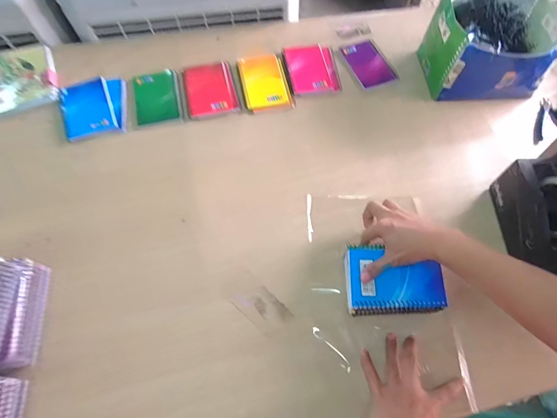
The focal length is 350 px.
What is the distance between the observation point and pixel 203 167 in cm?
63.1

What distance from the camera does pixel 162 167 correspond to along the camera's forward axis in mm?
621

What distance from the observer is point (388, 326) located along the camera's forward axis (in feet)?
1.638

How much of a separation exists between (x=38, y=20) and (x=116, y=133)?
0.339 metres

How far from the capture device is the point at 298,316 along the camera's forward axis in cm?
50.8

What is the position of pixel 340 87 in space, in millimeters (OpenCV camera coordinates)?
(131, -253, 718)

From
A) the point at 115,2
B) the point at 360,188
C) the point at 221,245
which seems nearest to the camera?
the point at 221,245

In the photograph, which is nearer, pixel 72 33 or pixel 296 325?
pixel 296 325

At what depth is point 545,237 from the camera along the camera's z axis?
1.584 ft

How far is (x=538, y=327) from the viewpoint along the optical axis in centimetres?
33.4

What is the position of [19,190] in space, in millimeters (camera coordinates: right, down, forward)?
(-434, -31, 628)

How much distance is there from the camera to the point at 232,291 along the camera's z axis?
20.79 inches

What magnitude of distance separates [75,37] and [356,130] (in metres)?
0.675

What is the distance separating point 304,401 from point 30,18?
0.889 m

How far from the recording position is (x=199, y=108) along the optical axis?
2.280ft

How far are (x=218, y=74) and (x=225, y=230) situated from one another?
35.1 cm

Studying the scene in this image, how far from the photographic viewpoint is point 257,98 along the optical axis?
0.701m

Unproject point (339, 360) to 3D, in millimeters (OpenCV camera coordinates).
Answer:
(86, 211, 477)

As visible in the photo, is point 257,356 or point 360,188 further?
point 360,188

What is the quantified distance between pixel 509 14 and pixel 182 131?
678 millimetres

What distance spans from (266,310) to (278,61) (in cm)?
51.9

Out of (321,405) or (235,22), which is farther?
(235,22)

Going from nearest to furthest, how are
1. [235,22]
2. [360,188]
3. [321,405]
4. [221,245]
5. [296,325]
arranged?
[321,405]
[296,325]
[221,245]
[360,188]
[235,22]
